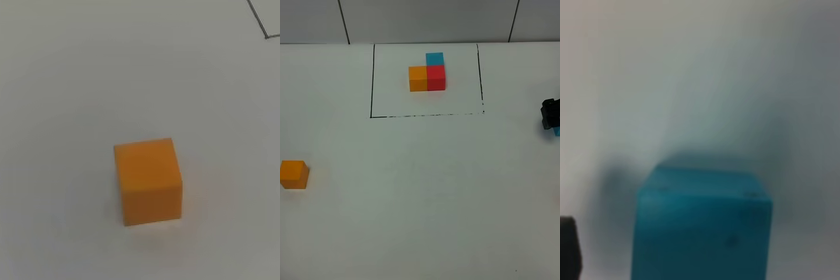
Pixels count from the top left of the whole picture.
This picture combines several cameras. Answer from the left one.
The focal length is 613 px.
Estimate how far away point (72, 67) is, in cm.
49.5
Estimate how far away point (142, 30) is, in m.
0.52
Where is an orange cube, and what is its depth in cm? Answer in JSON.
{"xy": [148, 180], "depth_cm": 37.4}
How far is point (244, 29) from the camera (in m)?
0.52
